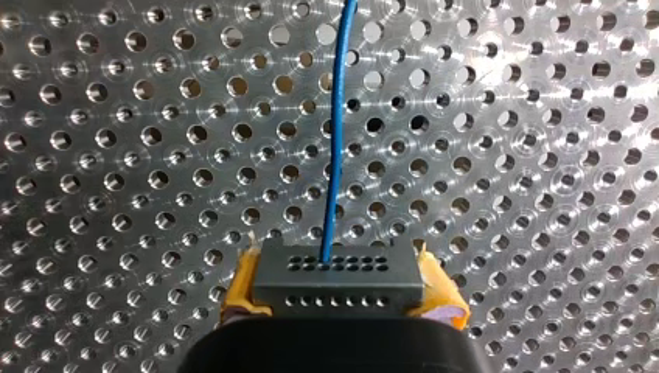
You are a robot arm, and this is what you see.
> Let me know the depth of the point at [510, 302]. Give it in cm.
The depth is 24.1 cm.
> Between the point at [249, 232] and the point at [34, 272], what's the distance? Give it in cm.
Just about 10.6 cm.
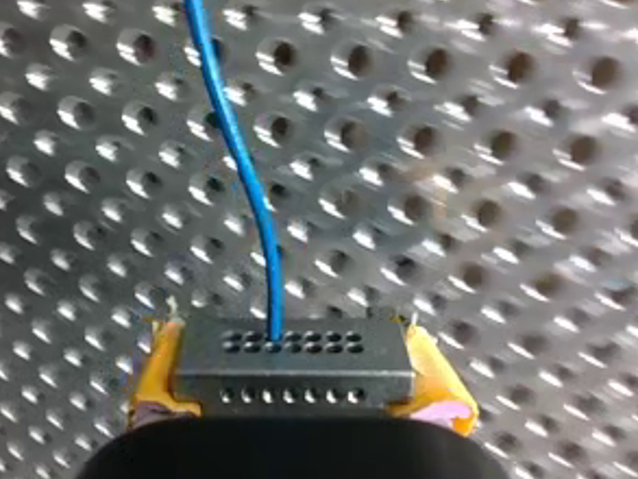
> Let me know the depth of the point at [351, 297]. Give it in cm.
The depth is 20.4 cm.
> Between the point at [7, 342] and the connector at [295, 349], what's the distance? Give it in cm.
Just about 15.2 cm.
